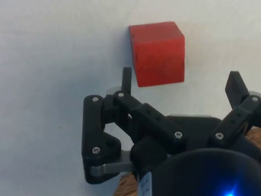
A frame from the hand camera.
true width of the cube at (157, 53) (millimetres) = 49
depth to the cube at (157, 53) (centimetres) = 25.9
